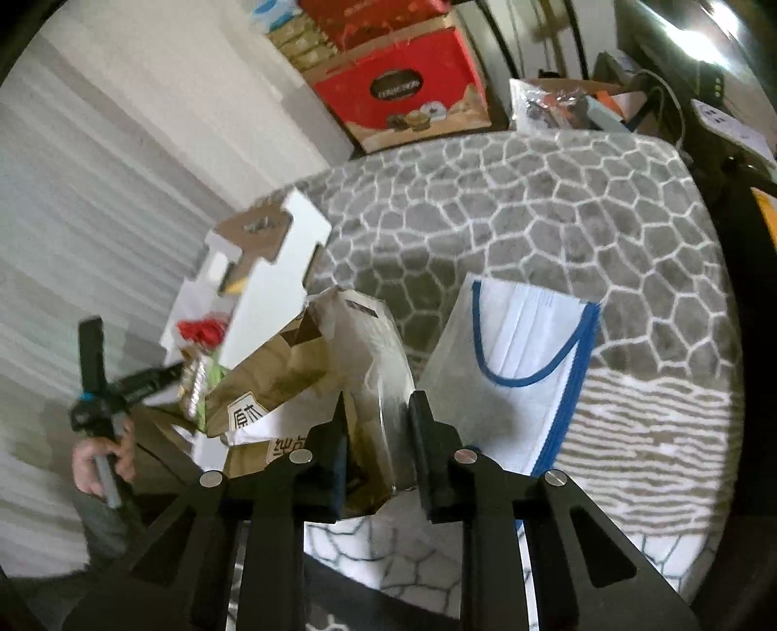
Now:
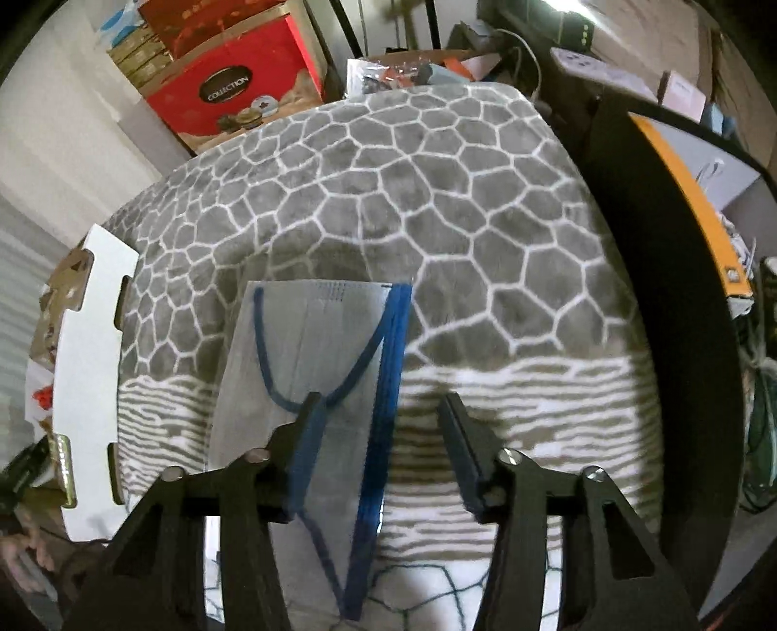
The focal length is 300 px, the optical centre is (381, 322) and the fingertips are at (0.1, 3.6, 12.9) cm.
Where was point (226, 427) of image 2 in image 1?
[433, 388]
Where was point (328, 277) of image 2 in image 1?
[539, 285]
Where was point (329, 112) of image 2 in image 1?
[525, 140]
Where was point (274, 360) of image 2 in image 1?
[488, 343]
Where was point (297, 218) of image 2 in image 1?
[510, 230]
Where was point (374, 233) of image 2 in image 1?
[574, 258]
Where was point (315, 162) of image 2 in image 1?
[522, 185]
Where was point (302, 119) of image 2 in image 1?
[501, 140]
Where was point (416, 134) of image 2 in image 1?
[602, 179]
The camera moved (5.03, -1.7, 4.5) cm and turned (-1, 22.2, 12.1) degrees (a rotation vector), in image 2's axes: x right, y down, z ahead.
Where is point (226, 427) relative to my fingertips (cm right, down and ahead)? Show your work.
Match in image 1: (433, 388)
Lens distortion: too large to triangulate
Estimated depth ≈ 14.0 cm
Right of the camera ≈ -8.4 cm
Down from the camera ≈ 5.7 cm
From the fingertips = (right, down, depth) − fingertips = (-8.4, 5.7, 14.0) − (0.1, 3.6, 12.9) = (-8.5, 2.1, 1.1) cm
Between the fingers? no
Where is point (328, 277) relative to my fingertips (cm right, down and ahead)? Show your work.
Match in image 1: (539, 285)
Lens distortion: too large to triangulate
Estimated depth ≈ 15.6 cm
Right of the camera = (x − centre x) × depth / focal length = (328 − 381) × 15.6 / 300 = -2.8 cm
Down from the camera = (y − centre y) × depth / focal length = (277 − 322) × 15.6 / 300 = -2.3 cm
From the fingertips = (right, down, depth) − fingertips = (-2.8, -2.3, 15.6) − (0.1, 3.6, 12.9) = (-2.9, -5.9, 2.7) cm
Between the fingers? no
